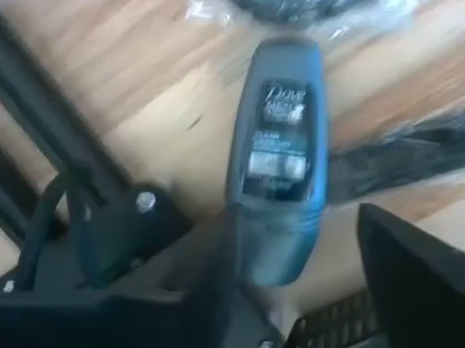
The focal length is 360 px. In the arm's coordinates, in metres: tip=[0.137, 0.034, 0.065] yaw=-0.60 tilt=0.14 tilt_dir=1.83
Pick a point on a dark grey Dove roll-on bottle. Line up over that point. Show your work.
Dark grey Dove roll-on bottle: pixel (278, 159)
Where the gripper would land: (308, 175)
Gap right in the image ≈ -0.013 m
Gap up in the image ≈ 0.007 m
Image right, in the arm's axes = (cos(yaw), sin(yaw)) = (cos(-0.60), sin(-0.60)) = (0.825, -0.565)
Image up, in the arm's axes = (-sin(yaw), cos(yaw)) = (0.565, 0.825)
Move = gap right × image right + gap up × image up = -0.013 × (0.825, -0.565) + 0.007 × (0.565, 0.825) = (-0.007, 0.013) m
Goal = tip + move = (0.137, 0.034) + (-0.007, 0.013) = (0.130, 0.047) m
Distance to move = √((-0.007)² + 0.013²) = 0.015 m
Lined up before the move (within 0.02 m)? 0.015 < 0.02, so yes
